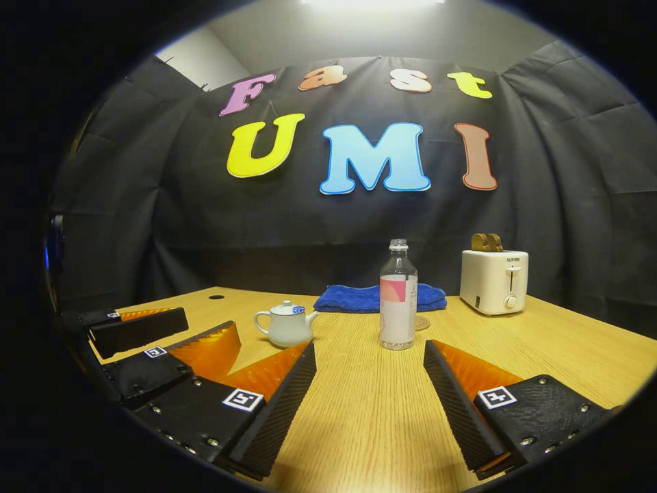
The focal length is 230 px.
I'd like the distance from the camera to the surface at [380, 109]. Measure in inches. A rough figure will do.
Approximately 26 inches
distance from camera to the light wood-grain counter at pixel [367, 411]? Measure in inches. A rough figure will do.
Approximately 6 inches
Please verify whether the lens is less than 30 inches from the white toaster at pixel [494, 281]. (Y/N)
Y
